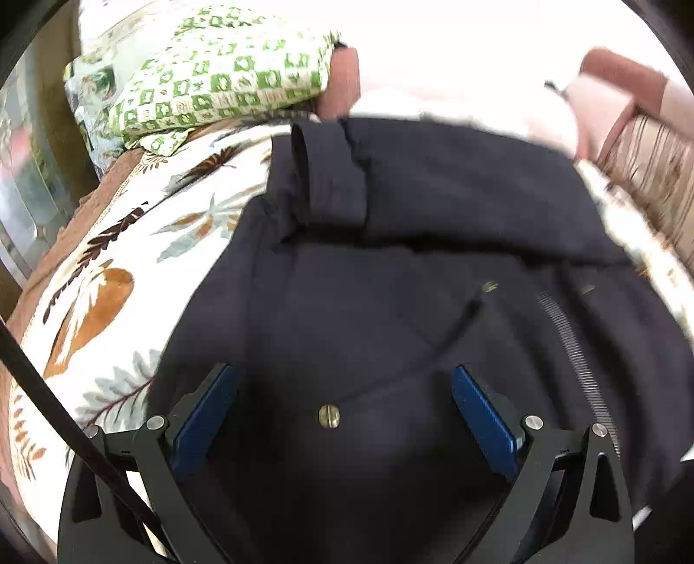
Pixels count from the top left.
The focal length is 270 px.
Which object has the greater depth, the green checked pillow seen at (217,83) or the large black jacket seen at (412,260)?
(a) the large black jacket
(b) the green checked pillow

b

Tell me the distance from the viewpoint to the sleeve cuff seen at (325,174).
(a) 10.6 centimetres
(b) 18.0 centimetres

b

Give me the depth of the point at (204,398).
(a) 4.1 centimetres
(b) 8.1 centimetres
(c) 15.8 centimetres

b

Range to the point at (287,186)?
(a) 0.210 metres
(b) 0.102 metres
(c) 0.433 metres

a

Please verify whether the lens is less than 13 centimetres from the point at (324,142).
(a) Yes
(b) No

b

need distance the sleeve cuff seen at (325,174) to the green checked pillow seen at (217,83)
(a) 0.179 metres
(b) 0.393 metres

b

